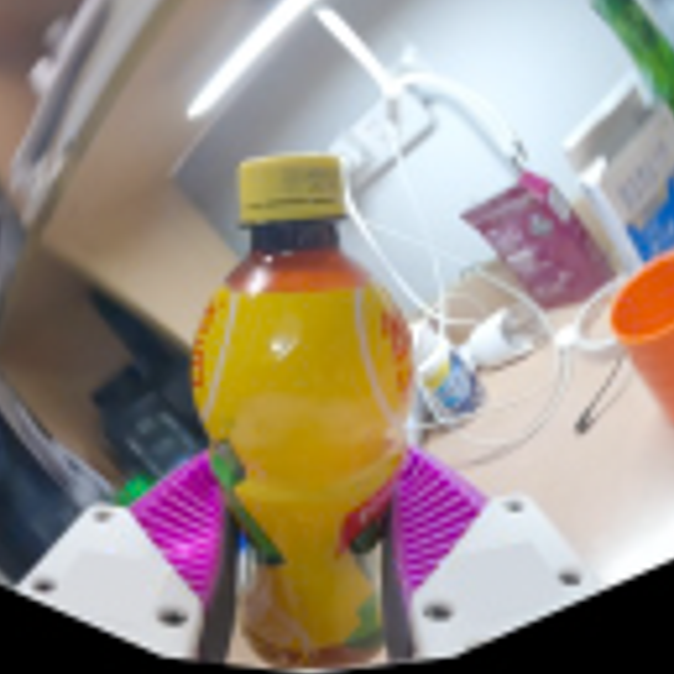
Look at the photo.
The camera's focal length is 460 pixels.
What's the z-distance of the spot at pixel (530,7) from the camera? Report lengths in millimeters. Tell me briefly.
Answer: Maybe 466 millimetres.
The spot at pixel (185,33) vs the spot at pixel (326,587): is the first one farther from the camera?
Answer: yes
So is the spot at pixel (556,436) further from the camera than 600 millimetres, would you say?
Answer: no
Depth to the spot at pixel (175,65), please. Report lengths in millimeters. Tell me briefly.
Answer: Close to 337 millimetres.
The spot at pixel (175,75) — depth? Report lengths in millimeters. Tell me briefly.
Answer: Depth: 357 millimetres.
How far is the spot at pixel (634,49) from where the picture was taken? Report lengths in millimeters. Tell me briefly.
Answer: Close to 305 millimetres.
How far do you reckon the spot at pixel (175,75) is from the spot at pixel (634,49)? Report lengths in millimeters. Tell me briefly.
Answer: Somewhere around 458 millimetres.
